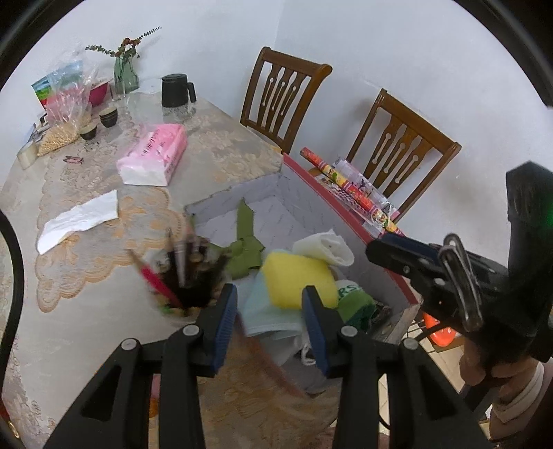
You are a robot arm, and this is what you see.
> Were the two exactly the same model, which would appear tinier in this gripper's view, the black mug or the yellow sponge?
the black mug
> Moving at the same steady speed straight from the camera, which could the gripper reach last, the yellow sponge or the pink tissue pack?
the pink tissue pack
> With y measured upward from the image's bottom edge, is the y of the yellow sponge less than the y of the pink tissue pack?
yes
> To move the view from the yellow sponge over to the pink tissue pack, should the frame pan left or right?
left
